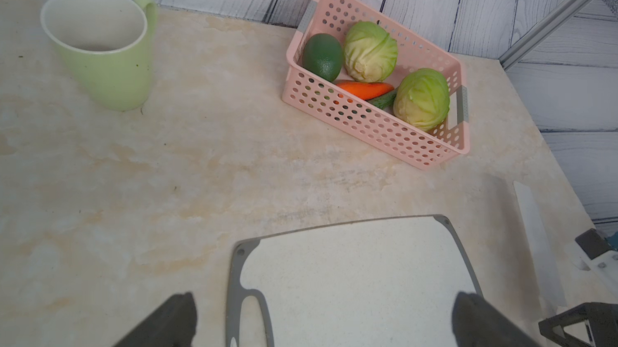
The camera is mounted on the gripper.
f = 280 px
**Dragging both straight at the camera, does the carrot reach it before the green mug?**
no

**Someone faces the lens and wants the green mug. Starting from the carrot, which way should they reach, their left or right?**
right

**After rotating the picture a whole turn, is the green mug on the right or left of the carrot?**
left

